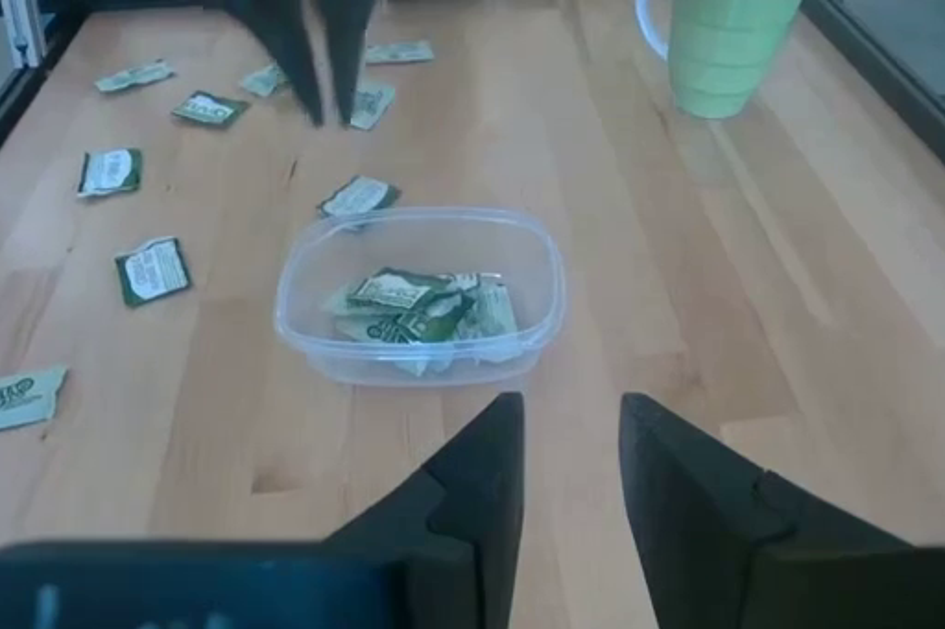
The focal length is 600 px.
Which way should you move, and how far in each direction, so you point directly at the green mug at x=728, y=34? Report lengths in inches. Just the number. Count right and up as positive. [+5.5, +4.1]
To center the gripper on the whitish-green packet at x=10, y=403, go left or right? left
Is the green-and-white packet at x=154, y=273 sitting left or right of the fingertips? left
